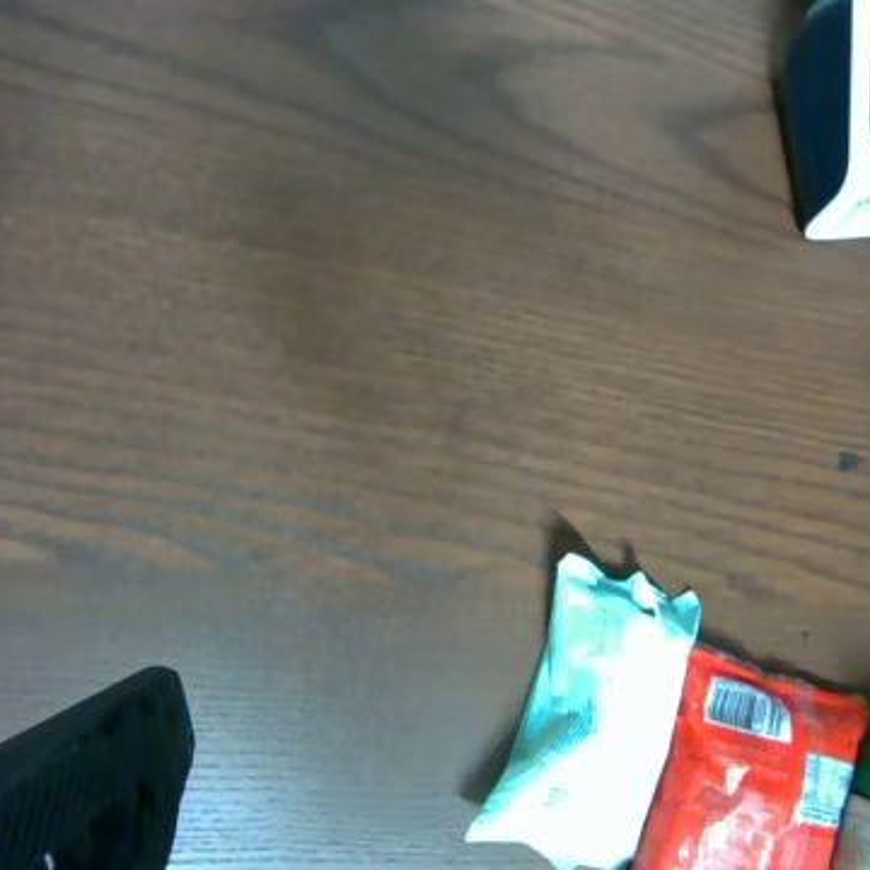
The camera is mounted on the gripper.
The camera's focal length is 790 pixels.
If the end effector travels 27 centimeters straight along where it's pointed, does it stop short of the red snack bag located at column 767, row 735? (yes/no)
no
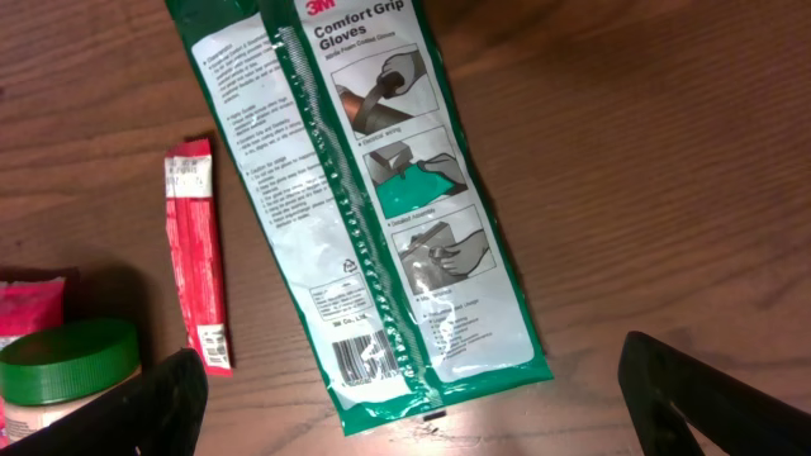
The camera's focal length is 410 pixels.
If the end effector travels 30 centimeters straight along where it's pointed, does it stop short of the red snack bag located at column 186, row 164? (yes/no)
no
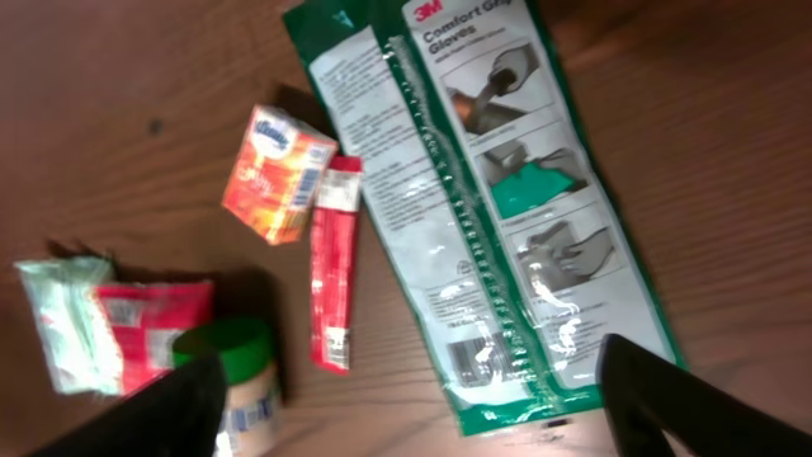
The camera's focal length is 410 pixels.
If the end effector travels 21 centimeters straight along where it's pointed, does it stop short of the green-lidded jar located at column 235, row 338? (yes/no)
no
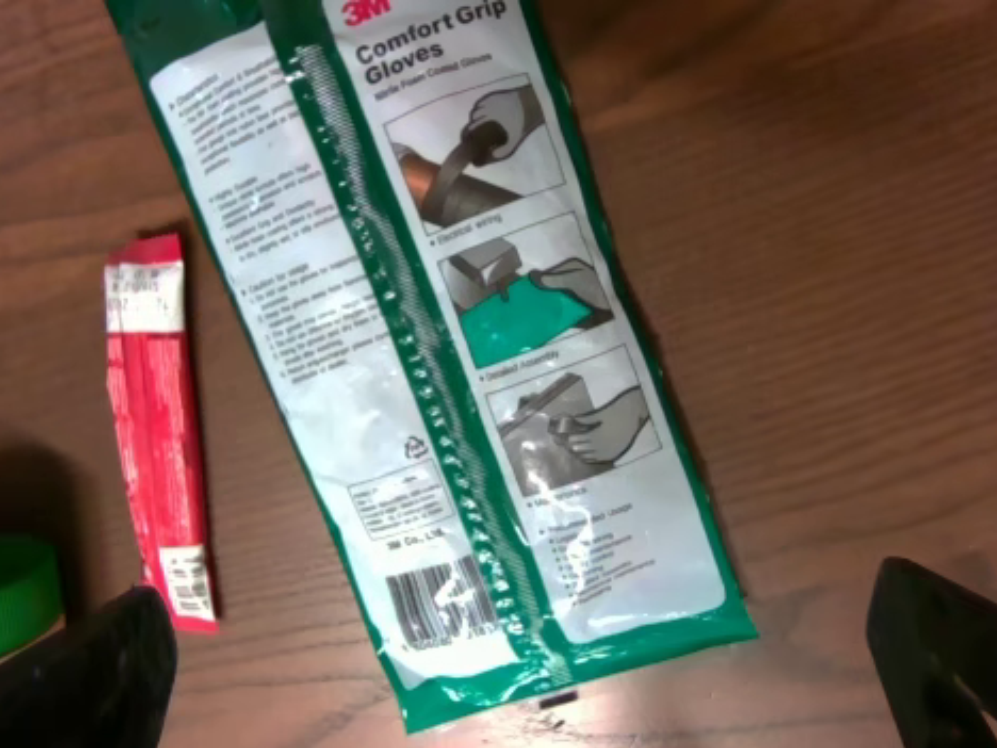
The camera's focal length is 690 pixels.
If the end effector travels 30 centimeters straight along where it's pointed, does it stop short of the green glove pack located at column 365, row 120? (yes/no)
no
